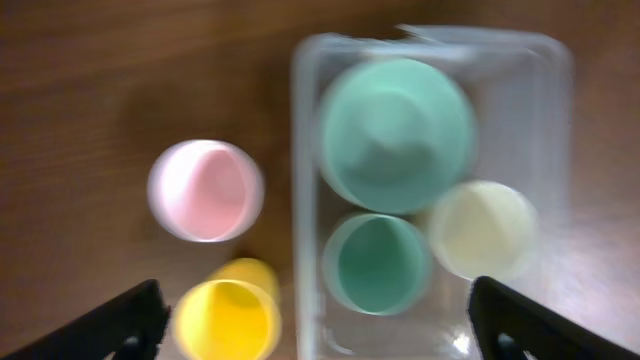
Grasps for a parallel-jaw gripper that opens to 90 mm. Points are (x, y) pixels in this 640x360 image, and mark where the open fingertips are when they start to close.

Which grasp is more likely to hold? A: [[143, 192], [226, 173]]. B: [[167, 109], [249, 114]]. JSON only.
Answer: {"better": "A", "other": "misses"}

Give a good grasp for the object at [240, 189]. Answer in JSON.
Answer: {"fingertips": [[165, 143], [247, 149]]}

